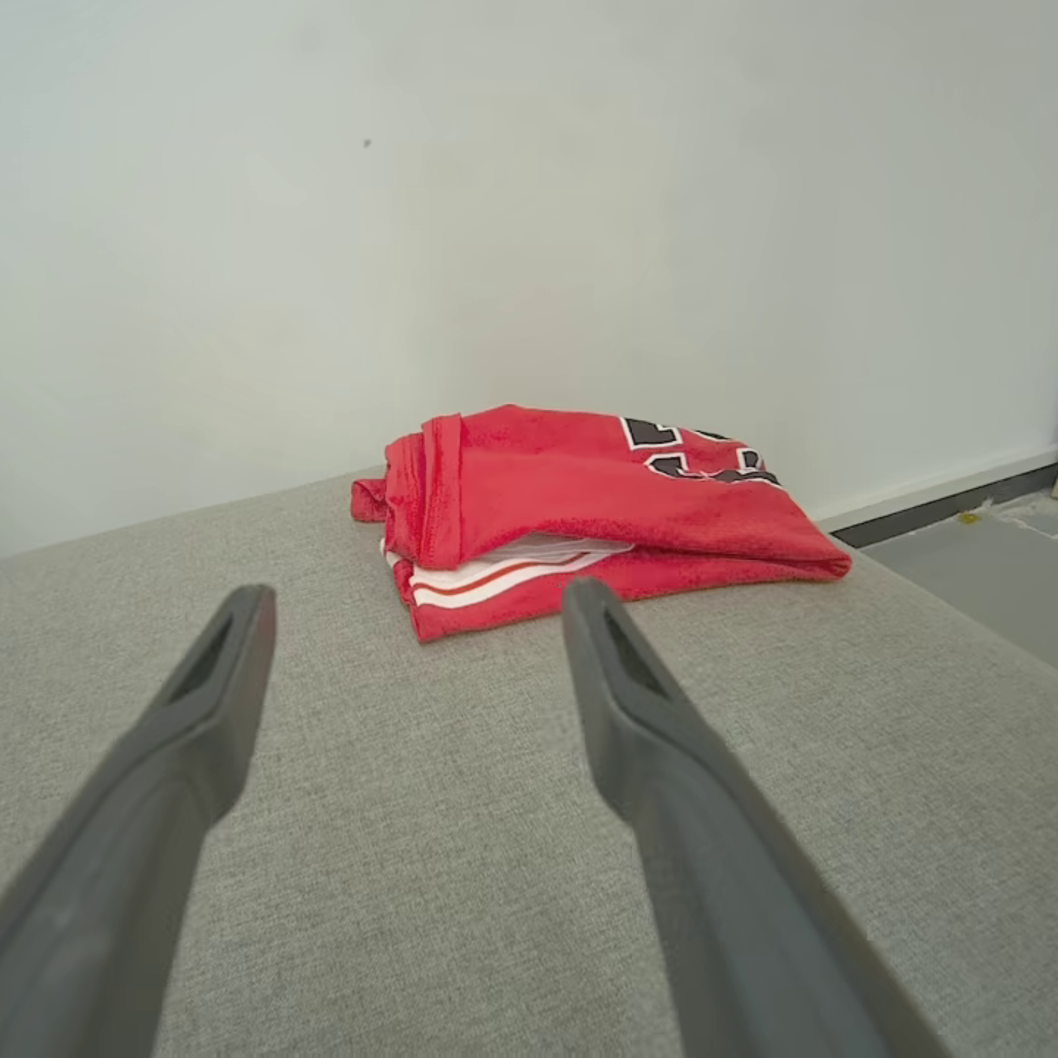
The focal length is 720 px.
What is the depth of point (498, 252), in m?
0.627
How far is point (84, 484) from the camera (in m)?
0.612
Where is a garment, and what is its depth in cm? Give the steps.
Position in the image: (525, 497)
Endpoints: (383, 535), (774, 477)
Size in pixels = √((774 − 383)² + (535 − 477)²) = 395 px
Physical size ≈ 20.0 cm
Depth = focal length × physical size ÷ size in pixels = 720 × 20.0 ÷ 395 = 36.5 cm
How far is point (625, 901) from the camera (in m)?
0.201
